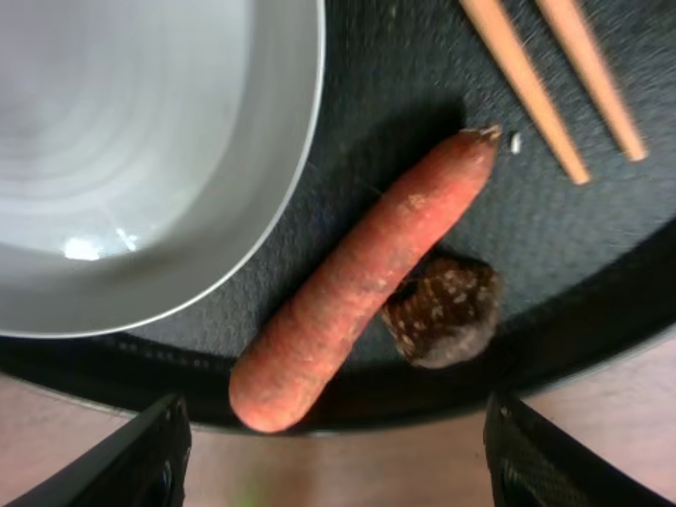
Question: Please report the distance between the lens and the surface at 71,355. Answer in a sentence.
Answer: The camera is separated from the surface at 71,355 by 17.9 centimeters.

Question: Tell me if the surface at 490,231 is nearer to the camera than 8 centimeters.
Answer: No

Question: So which is further, the surface at 396,302 or the surface at 402,234? Answer in a sentence.
Answer: Depth comparison of the surface at 396,302 and the surface at 402,234: the farther is the surface at 396,302.

Question: depth from camera for the surface at 111,149
Answer in a sentence.
Answer: From the lens, the surface at 111,149 is about 13.8 centimeters away.

